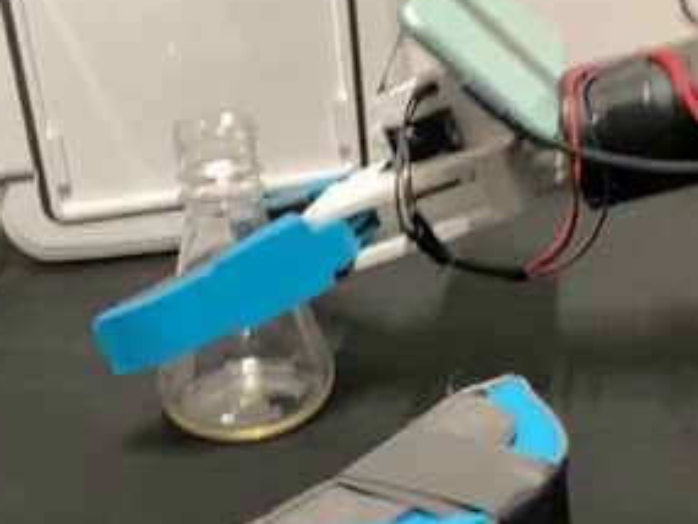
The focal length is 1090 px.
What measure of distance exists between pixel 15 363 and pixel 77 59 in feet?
0.690

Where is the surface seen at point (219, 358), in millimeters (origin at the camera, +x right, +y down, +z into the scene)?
(-55, 41, 461)

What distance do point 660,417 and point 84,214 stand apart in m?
0.398

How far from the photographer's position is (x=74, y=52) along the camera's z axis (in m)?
0.680

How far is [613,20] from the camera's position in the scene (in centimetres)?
77.9

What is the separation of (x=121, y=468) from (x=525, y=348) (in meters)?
0.204

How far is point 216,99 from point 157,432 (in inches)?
11.14

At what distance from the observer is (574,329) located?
55.4cm

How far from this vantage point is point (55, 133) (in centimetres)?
69.3

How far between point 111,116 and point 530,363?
326 mm

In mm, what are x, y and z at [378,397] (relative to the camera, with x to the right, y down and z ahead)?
(14, 63, 500)

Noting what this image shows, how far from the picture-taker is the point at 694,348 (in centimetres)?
52.3

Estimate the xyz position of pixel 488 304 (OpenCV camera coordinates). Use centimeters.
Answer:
(7.6, 2.3, 59.2)

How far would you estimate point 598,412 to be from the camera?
472 millimetres

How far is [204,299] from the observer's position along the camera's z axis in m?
0.449

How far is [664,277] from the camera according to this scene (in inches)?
23.99

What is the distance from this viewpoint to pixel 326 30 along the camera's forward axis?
700 mm
